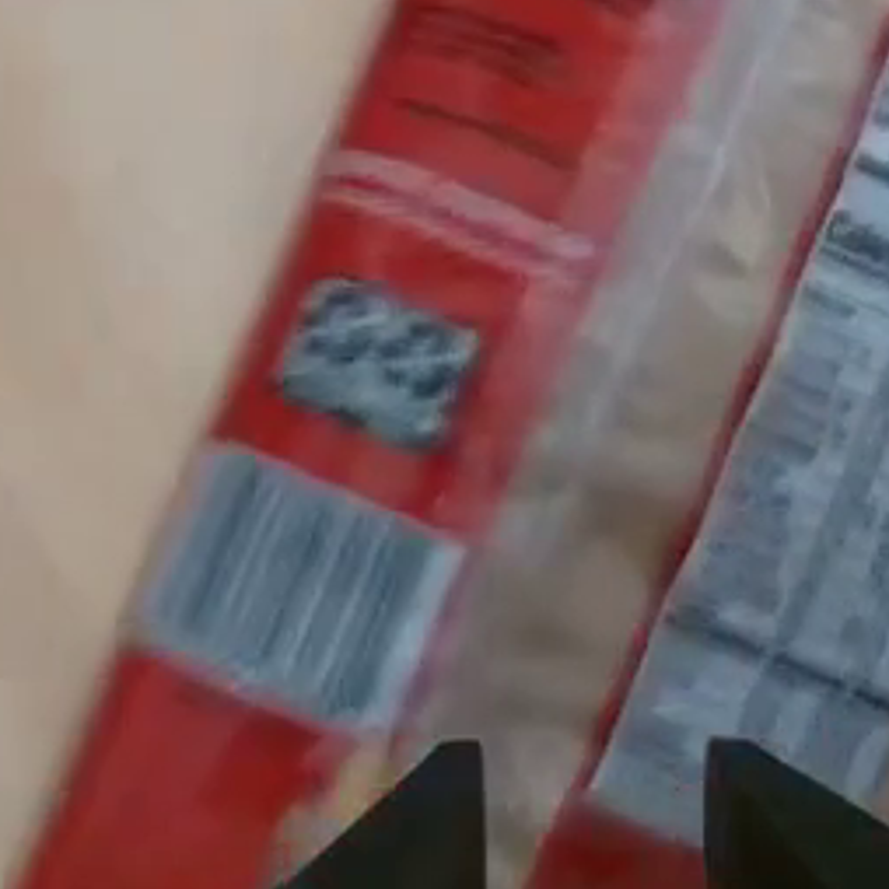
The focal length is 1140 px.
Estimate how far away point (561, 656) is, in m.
0.149
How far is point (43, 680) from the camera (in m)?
0.162
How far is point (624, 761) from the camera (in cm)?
14.8
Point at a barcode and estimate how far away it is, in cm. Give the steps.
Position in the image: (292, 603)
Opposite edges: (174, 542), (426, 646)
Span in pixels = sqrt((426 - 174)^2 + (646 - 542)^2) = 273 px
Physical span: about 3.7 cm
Distance = focal length * physical span / span in pixels = 1140 * 3.7 / 273 = 15.5 cm
